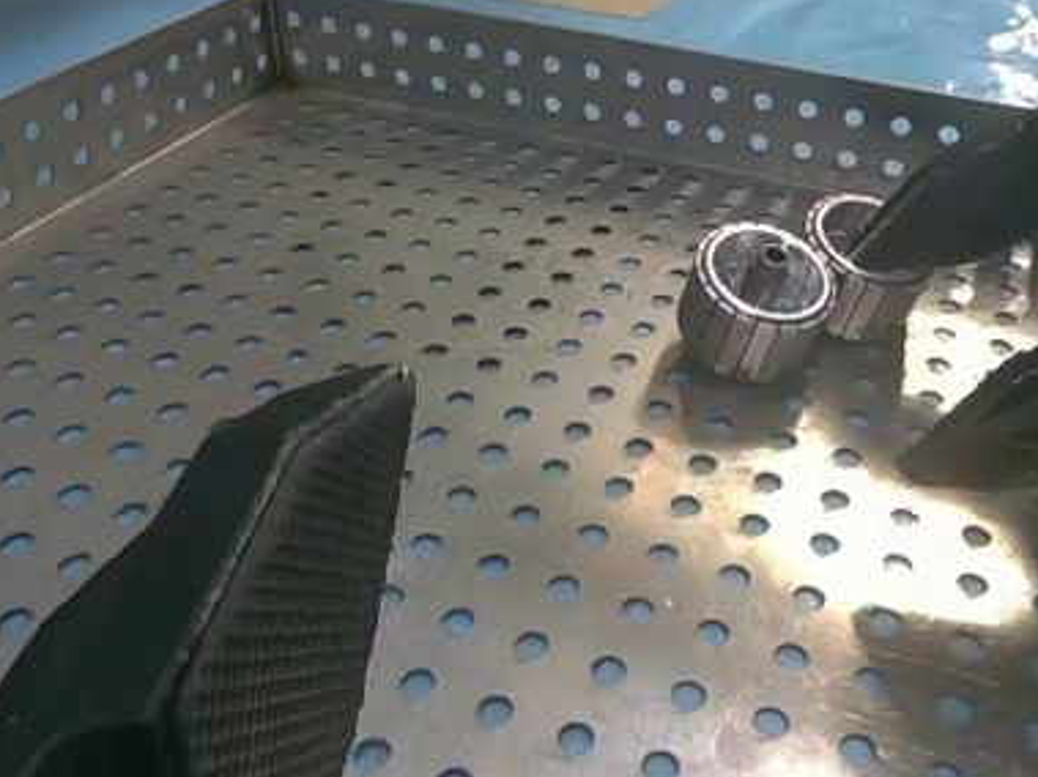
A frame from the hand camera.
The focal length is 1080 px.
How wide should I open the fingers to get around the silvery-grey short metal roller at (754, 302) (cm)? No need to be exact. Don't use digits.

three centimetres

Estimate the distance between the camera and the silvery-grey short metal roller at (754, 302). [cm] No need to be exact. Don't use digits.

twenty-seven centimetres

